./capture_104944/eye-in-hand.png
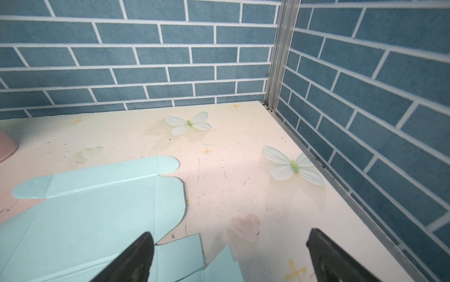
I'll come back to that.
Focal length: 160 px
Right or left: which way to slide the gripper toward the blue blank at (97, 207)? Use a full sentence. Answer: In this image, the blue blank at (97, 207) sits on the gripper's left.
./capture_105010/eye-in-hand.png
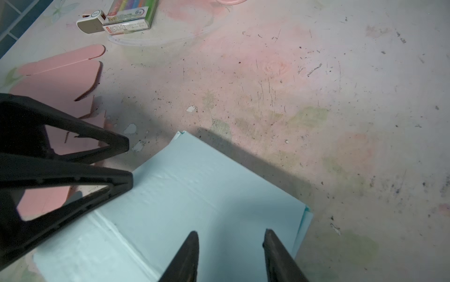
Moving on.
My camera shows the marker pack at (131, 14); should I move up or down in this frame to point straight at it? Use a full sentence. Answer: To line up on the marker pack at (131, 14), the camera view shows the gripper should go up.
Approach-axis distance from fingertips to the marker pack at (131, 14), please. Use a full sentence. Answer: Ignoring sideways offset, the marker pack at (131, 14) is ahead of the fingertips along the approach axis by 34.6cm.
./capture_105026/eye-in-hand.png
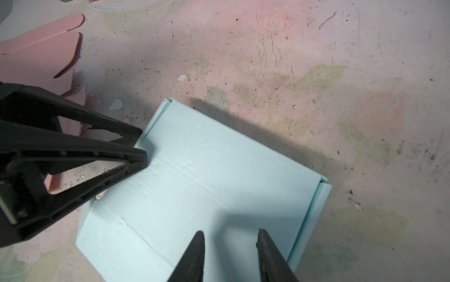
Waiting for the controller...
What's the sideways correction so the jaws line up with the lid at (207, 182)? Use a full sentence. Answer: The lateral shift required before the jaws line up with the lid at (207, 182) is 1.5cm left.
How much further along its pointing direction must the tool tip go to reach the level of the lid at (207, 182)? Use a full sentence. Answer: The gripper's remaining advance to be level with the lid at (207, 182) is 3.5cm.
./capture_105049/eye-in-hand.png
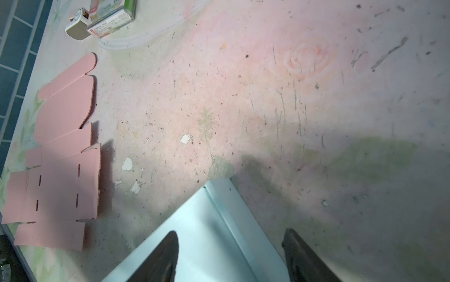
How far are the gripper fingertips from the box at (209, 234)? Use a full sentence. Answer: Measured at the fingertips, my distance to the box at (209, 234) is 1.8cm.
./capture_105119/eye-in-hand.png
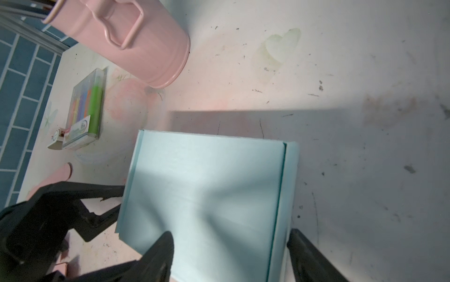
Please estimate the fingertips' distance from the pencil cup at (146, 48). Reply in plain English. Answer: Straight-line range from the fingertips to the pencil cup at (146, 48): 20.0cm.
